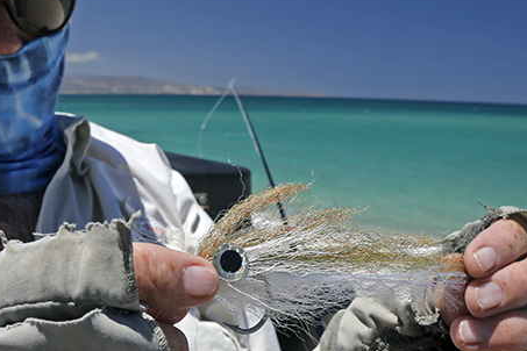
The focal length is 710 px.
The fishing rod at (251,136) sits 0.673 meters from the camera.
